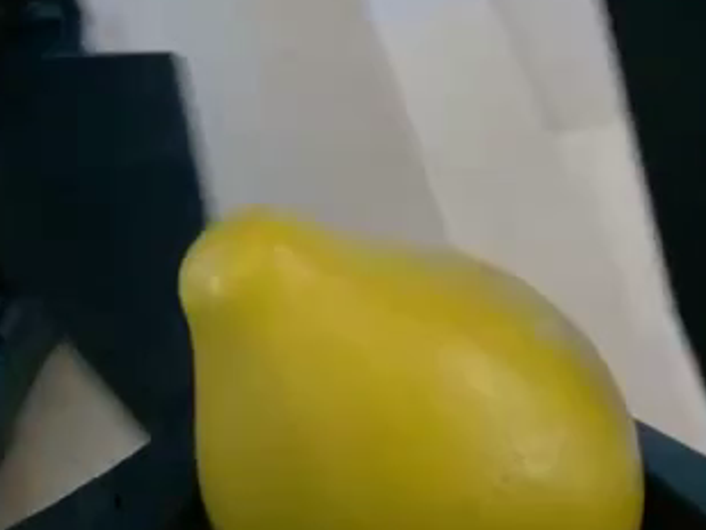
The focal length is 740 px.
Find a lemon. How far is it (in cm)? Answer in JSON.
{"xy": [403, 455], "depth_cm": 7.1}
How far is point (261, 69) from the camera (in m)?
0.281
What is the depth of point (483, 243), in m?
0.247
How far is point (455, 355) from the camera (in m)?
0.074
